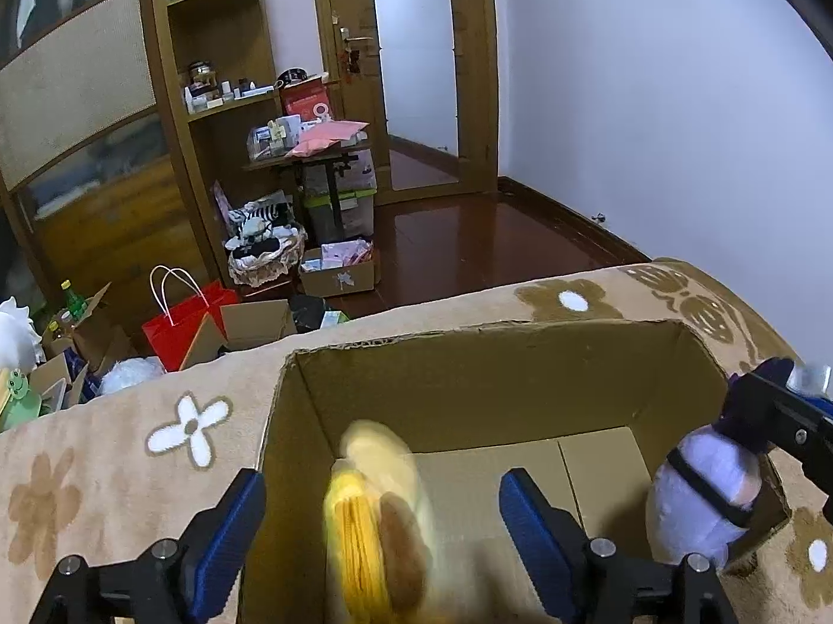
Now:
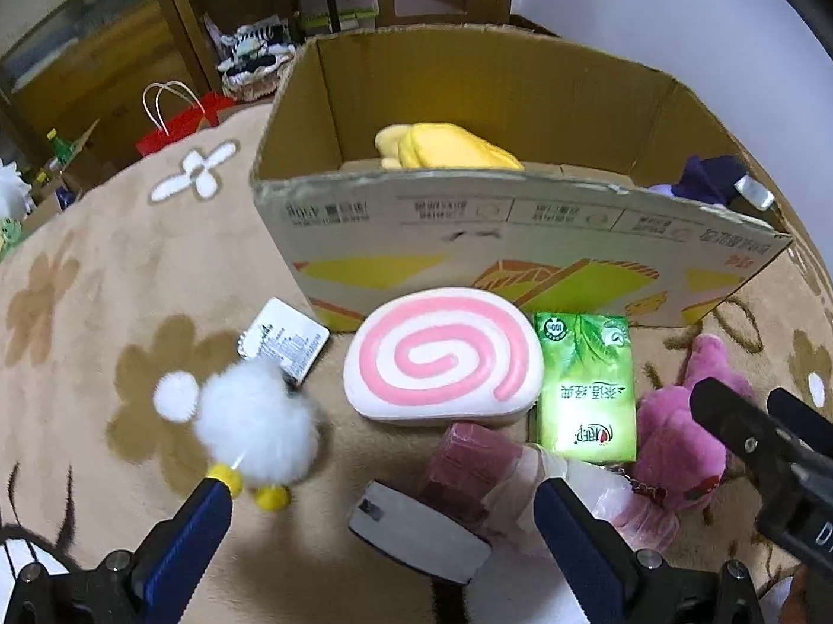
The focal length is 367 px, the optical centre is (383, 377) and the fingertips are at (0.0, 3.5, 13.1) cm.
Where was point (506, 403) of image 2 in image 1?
out of view
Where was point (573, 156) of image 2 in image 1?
[571, 426]
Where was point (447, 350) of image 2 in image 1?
out of view
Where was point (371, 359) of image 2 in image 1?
out of view
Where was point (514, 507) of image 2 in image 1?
out of view
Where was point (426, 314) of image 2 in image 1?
out of view
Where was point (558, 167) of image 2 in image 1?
[554, 441]
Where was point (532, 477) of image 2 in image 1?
out of view
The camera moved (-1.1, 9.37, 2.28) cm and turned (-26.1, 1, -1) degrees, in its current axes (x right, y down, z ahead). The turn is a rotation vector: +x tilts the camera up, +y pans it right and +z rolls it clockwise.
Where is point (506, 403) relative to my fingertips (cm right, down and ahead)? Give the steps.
In image 1: out of view, so can't triangulate
Estimated depth ≈ 12.5 cm
Right of the camera ≈ 4.4 cm
Down from the camera ≈ 0.9 cm
From the fingertips = (right, down, depth) − fingertips = (4.4, 0.9, 12.5) − (0.0, 3.5, 13.1) = (4.4, -2.6, -0.6) cm
Between the fingers? no
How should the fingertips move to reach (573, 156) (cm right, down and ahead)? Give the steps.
In image 1: (571, 426)
Lens distortion: too large to triangulate
Estimated depth ≈ 21.0 cm
Right of the camera ≈ 14.2 cm
Down from the camera ≈ -16.6 cm
From the fingertips = (right, down, depth) − fingertips = (14.2, -16.6, 21.0) − (0.0, 3.5, 13.1) = (14.2, -20.1, 7.9) cm
Between the fingers? no
